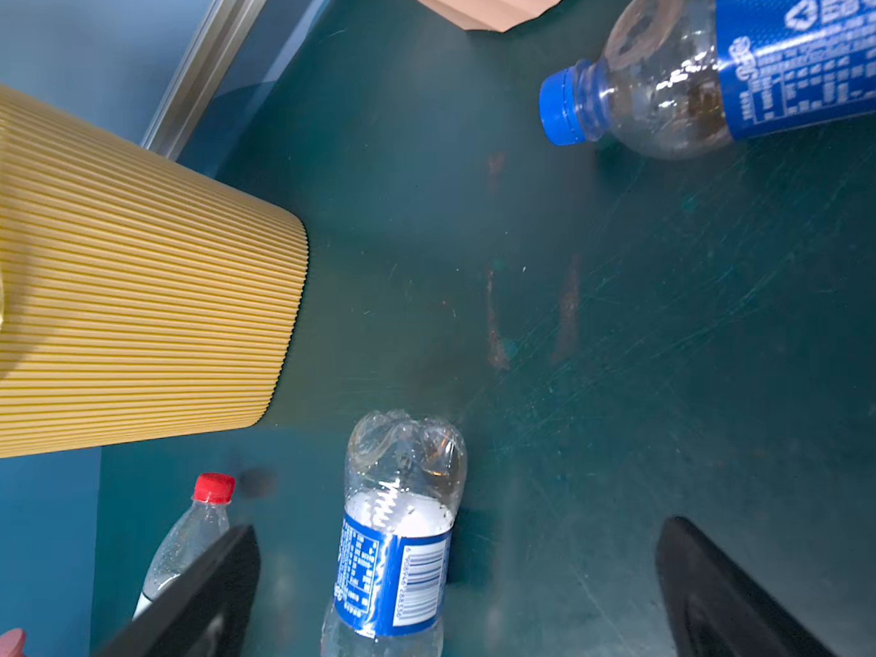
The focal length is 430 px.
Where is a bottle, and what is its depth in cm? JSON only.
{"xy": [382, 635], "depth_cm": 19.6}
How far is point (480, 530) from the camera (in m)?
0.228
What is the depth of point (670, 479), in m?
0.174
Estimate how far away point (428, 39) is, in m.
0.320
